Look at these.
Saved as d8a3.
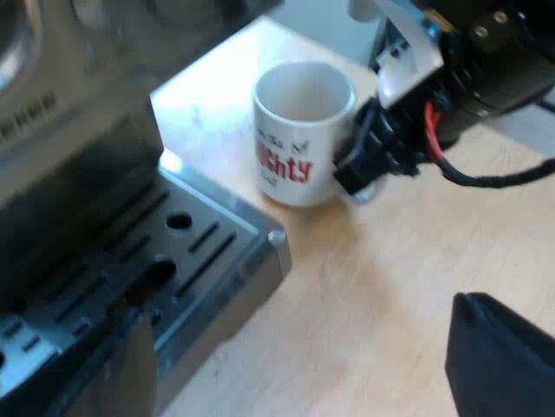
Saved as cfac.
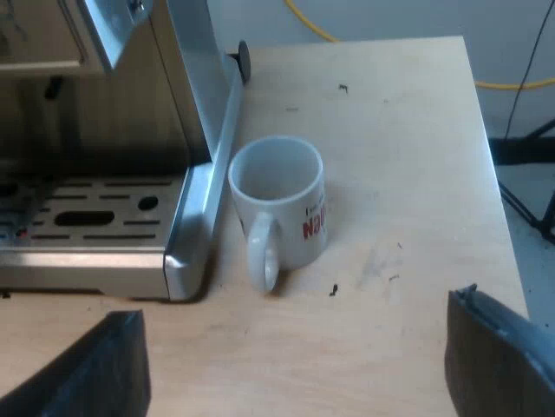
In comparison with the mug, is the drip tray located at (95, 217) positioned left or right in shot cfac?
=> left
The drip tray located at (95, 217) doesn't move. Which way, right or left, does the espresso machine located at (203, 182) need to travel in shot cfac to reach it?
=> left
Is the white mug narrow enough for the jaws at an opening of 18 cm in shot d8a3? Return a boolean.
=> true
